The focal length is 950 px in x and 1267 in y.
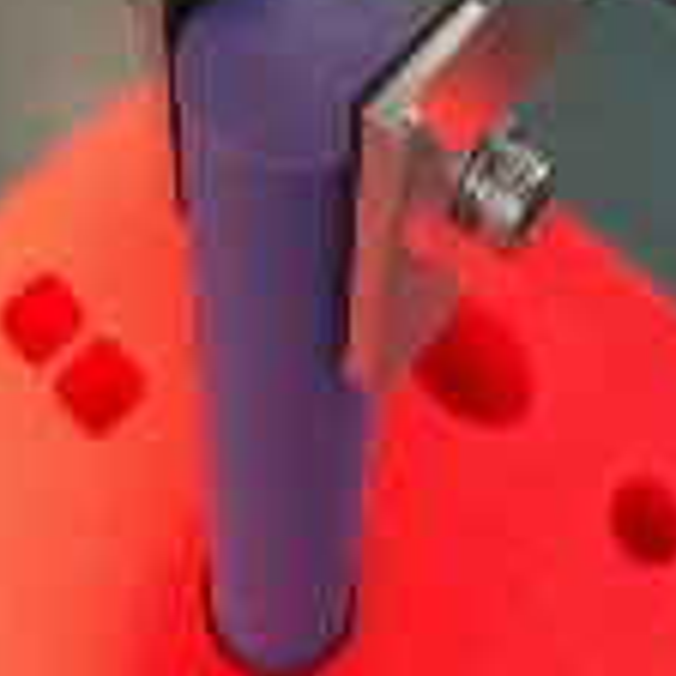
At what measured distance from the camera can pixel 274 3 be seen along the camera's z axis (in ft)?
0.45

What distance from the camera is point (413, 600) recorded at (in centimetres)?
21.3

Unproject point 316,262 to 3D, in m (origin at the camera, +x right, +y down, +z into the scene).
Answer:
(-0.003, -0.008, 0.131)

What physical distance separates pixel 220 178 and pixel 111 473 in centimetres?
11.5

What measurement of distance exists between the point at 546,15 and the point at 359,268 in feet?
0.11

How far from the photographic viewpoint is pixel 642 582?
21.9cm

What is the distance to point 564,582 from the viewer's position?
218 millimetres

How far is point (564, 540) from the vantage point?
22.3 centimetres

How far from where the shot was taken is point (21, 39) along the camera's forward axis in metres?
0.38

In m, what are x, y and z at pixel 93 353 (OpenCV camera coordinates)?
(-0.064, 0.003, 0.244)

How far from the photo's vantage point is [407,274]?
129mm

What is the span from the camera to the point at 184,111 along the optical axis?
0.417ft

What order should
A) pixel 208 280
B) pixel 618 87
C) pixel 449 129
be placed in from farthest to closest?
pixel 618 87 → pixel 208 280 → pixel 449 129

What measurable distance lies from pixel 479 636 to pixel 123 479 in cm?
8.8

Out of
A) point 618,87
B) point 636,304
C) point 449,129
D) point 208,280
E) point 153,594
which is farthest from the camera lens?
point 618,87

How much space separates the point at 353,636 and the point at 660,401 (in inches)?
3.64

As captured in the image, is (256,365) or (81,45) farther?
(81,45)

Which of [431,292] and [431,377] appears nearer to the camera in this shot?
[431,292]

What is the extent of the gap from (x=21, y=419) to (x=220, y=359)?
0.346 feet

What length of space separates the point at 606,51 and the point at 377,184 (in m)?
0.29

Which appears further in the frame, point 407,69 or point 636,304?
point 636,304

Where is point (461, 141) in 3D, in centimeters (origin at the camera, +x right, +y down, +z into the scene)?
(1.5, -1.8, 11.9)

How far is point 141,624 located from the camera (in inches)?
8.14
